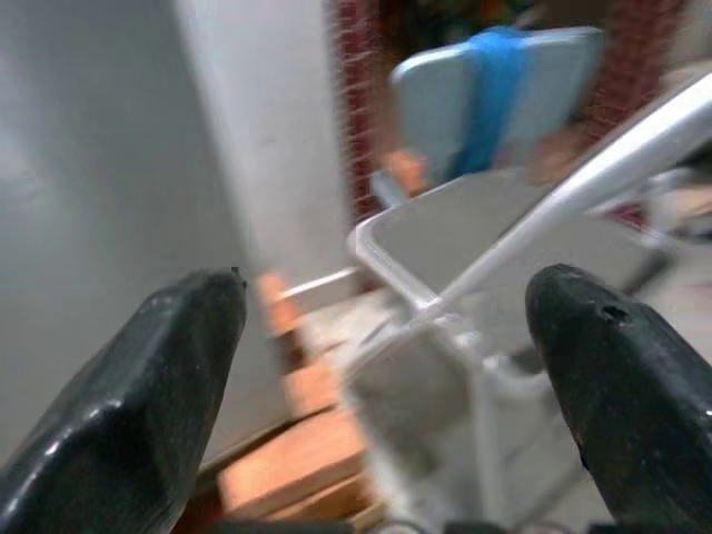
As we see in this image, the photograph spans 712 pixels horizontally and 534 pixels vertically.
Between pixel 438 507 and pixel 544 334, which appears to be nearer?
pixel 544 334

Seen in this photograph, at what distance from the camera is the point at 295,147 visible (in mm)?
912

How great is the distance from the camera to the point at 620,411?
0.070 meters

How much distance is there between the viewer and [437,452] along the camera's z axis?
0.893m

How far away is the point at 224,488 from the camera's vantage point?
705mm

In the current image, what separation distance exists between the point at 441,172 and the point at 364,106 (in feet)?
0.672

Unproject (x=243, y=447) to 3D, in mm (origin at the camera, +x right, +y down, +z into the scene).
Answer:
(-182, 281, 700)

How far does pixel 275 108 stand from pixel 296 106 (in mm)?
42

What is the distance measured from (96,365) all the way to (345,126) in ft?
2.972

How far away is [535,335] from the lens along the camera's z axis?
0.332ft

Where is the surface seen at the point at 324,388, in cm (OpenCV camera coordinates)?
(-6.3, 21.3, 78.9)

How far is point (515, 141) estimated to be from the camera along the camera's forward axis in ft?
2.793

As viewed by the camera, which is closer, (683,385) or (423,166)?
(683,385)

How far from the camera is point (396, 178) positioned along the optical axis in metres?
1.014

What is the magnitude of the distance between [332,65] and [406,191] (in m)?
0.299

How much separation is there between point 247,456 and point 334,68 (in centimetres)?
70.9

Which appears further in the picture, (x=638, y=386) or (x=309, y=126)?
(x=309, y=126)

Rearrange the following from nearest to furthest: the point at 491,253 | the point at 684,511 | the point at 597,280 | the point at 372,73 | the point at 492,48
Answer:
the point at 684,511
the point at 597,280
the point at 491,253
the point at 492,48
the point at 372,73

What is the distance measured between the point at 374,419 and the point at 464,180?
1.723 ft

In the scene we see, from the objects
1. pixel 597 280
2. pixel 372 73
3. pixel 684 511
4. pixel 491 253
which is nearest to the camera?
pixel 684 511

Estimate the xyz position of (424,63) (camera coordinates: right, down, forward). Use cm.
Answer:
(10.3, -32.5, 72.4)

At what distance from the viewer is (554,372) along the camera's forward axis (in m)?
0.092

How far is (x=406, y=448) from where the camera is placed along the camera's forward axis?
90.3 centimetres
